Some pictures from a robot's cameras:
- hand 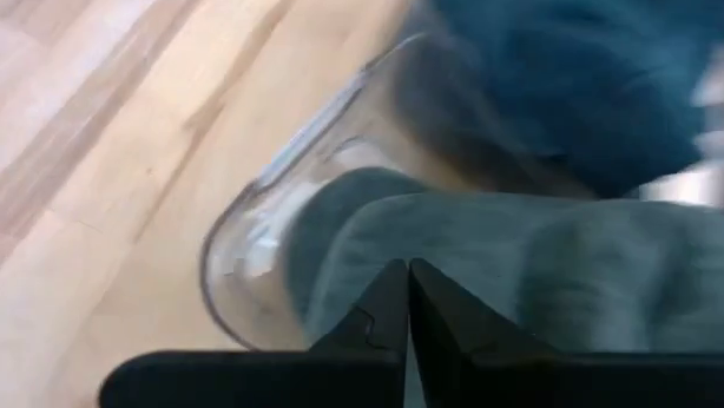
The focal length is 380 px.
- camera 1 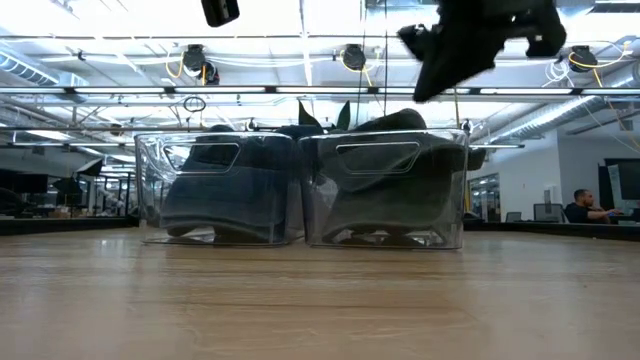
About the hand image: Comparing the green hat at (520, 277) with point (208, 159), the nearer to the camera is the green hat at (520, 277).
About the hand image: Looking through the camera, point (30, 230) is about 202 mm away.
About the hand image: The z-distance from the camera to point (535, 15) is 198 mm.
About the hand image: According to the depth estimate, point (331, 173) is 262 mm from the camera.
